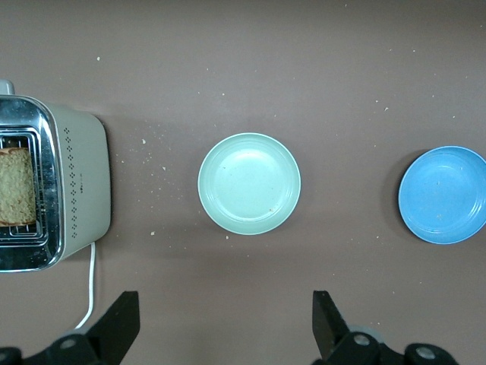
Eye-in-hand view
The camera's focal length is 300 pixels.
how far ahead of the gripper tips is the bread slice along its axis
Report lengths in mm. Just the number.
236
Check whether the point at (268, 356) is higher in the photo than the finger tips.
no
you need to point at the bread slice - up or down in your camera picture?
up
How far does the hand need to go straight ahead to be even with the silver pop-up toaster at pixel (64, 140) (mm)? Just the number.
269
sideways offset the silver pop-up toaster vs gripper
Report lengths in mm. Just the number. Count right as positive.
-252
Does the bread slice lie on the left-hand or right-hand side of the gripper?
left
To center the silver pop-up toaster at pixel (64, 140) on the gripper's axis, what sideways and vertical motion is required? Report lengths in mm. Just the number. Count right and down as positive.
-252, -105
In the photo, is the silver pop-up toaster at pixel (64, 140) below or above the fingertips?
above
